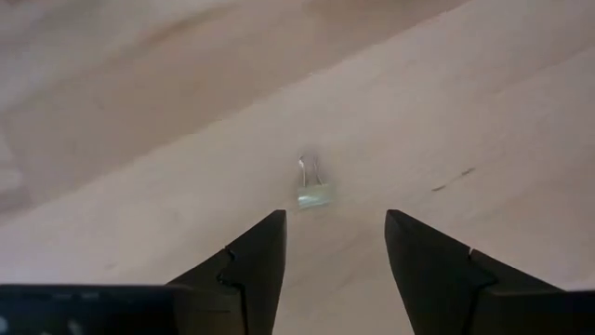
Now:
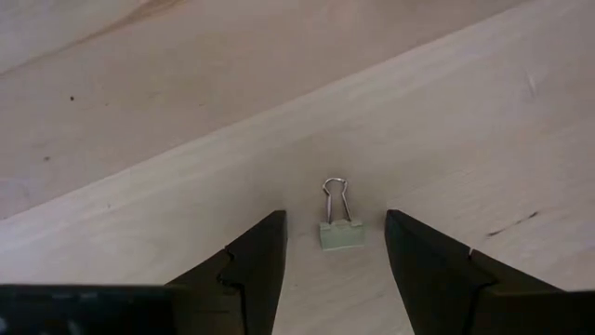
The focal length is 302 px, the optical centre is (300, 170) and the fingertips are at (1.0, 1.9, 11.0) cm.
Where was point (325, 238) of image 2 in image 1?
[302, 200]
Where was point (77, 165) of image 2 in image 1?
[101, 156]
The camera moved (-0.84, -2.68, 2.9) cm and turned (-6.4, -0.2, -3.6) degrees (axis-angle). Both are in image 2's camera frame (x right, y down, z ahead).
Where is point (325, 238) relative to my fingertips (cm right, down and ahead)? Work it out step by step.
In image 1: (302, 200)
Lens distortion: small
With the camera's turn undone = (302, 200) rotated by (6.4, 0.2, 3.6) degrees = (302, 166)
Shift in y = 166 - 238 = -72 px
Pixels from centre = 166 - 170 = -4 px
Depth = (focal length · move down - pixels from centre · move ahead) / shift = (302 · (-2.68) - (-4) · 2.9) / (-72) = (-809.36 - (-11.6)) / (-72) = -797.76 / (-72) = 11.1 cm
Right of the camera = (x - centre x) · depth / focal length = (325 - 300) · 11.1 / 302 = 0.9 cm
Down from the camera = (y - centre y) · depth / focal length = (238 - 170) · 11.1 / 302 = 2.5 cm
From the fingertips = (right, down, depth) - fingertips = (0.9, 2.5, 11.1) - (1.0, 1.9, 11.0) = (-0.1, 0.6, 0.1) cm
If I closed now, would that point be between the fingertips? yes
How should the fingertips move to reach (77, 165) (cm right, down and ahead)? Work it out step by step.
In image 1: (101, 156)
Lens distortion: small
With the camera's turn undone = (101, 156) rotated by (6.4, 0.2, 3.6) degrees = (102, 109)
Shift in y = 109 - 165 = -56 px
Pixels from centre = 109 - 170 = -61 px
Depth = (focal length · move down - pixels from centre · move ahead) / shift = (302 · (-2.68) - (-61) · 2.9) / (-56) = (-809.36 - (-176.9)) / (-56) = -632.46 / (-56) = 11.3 cm
Right of the camera = (x - centre x) · depth / focal length = (77 - 300) · 11.3 / 302 = -8.3 cm
Down from the camera = (y - centre y) · depth / focal length = (165 - 170) · 11.3 / 302 = -0.2 cm
From the fingertips = (right, down, depth) - fingertips = (-8.3, -0.2, 11.3) - (1.0, 1.9, 11.0) = (-9.3, -2.1, 0.3) cm
If I closed now, would that point be between the fingertips? no
